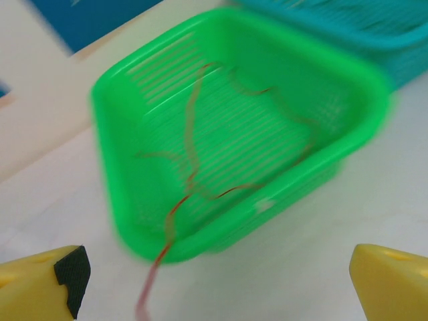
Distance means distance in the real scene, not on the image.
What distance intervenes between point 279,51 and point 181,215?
0.231 metres

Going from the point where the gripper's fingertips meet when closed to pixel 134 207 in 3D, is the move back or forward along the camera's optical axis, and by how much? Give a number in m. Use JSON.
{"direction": "forward", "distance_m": 0.153}

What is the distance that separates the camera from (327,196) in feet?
0.902

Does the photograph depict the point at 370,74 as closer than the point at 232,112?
Yes

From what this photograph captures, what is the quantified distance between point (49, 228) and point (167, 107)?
0.887 feet

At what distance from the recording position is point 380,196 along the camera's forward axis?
0.255 metres

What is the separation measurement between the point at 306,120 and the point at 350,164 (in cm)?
7.5

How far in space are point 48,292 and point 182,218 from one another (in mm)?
236

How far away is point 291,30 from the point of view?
13.07 inches

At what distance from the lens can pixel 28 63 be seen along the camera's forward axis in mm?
440

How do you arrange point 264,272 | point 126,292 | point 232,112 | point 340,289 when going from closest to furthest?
point 340,289 → point 264,272 → point 126,292 → point 232,112

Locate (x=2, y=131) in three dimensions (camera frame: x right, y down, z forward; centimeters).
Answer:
(-39.6, -5.4, 48.6)

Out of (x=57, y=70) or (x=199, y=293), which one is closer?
(x=199, y=293)

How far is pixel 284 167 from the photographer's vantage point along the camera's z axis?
30.9cm

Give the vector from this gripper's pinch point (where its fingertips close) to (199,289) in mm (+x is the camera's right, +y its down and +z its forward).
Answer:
(-17, 96, 171)

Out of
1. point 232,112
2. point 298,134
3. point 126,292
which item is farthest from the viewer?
point 232,112

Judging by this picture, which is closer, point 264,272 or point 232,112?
point 264,272

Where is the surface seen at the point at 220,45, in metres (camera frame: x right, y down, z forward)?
(0.011, -0.195, 0.444)

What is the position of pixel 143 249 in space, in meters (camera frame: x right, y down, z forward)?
(-0.055, 0.069, 0.202)

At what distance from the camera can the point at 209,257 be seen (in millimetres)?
281

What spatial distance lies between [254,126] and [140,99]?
22.0cm

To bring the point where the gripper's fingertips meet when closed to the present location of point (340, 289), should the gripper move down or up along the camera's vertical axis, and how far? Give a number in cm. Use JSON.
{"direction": "down", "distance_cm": 7.6}

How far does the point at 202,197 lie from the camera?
12.79 inches

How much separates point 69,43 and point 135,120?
0.566ft

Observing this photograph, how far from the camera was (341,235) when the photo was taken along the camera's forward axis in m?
0.247

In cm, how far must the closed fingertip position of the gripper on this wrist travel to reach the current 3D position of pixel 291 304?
17.6

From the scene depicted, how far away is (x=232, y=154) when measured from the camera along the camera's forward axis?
1.149 feet
